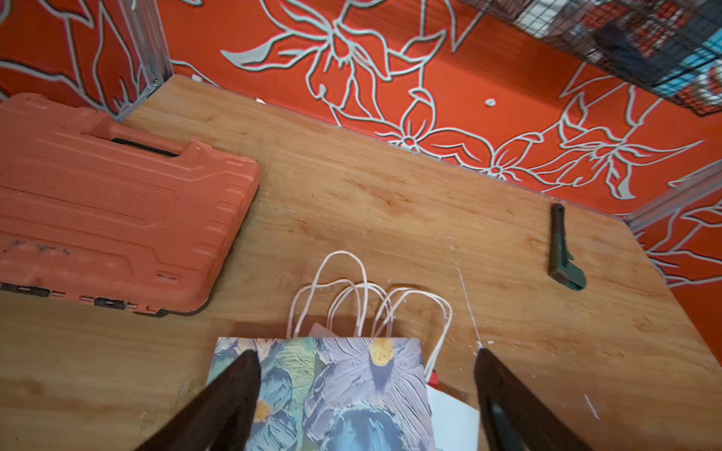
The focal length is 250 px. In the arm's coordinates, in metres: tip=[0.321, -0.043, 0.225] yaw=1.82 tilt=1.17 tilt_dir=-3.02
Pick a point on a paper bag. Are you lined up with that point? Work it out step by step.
Paper bag: at (324, 390)
Spot straight below the gripper: (305, 406)
Error right in the picture ≈ 0.017 m
Error up in the picture ≈ 0.012 m
Picture right, in the arm's axes = (cos(yaw), sin(yaw)) = (cos(1.82), sin(1.82)) = (-0.247, 0.969)
Picture up, in the arm's axes = (-sin(yaw), cos(yaw)) = (-0.969, -0.247)
Move = error right × picture right + error up × picture up = 0.017 × (-0.247, 0.969) + 0.012 × (-0.969, -0.247) = (-0.016, 0.014) m
Goal = tip + move = (0.321, -0.043) + (-0.016, 0.014) = (0.305, -0.029) m
Length of the move = √((-0.016)² + 0.014²) = 0.021 m
Lined up (within 0.02 m)? 0.021 ≥ 0.02, so no
